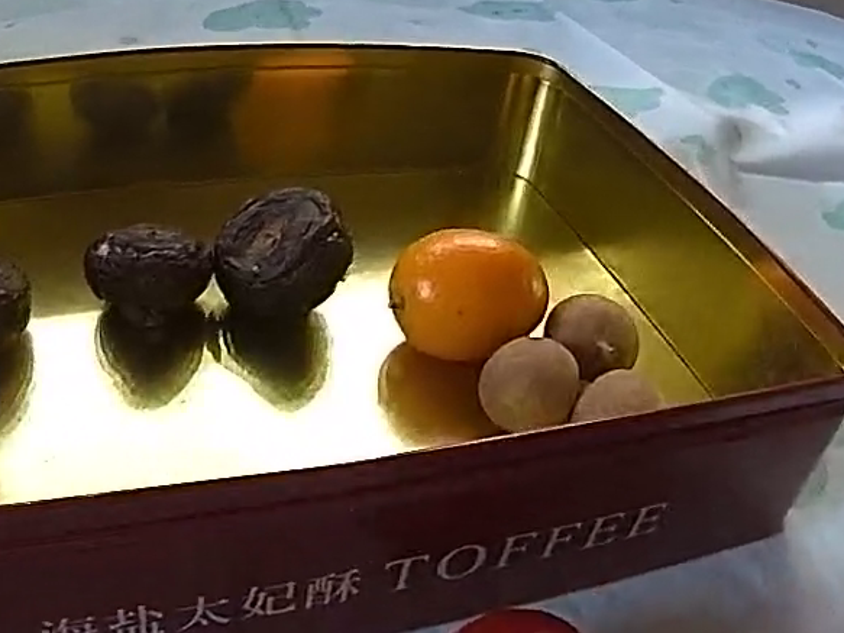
Input: Please check if the dark glossy fruit near (283, 248)'s width goes beyond 5.1 cm. Reply YES or NO.
Output: NO
Input: For this image, determine the depth of the dark glossy fruit near (283, 248).
Output: 22.1 cm.
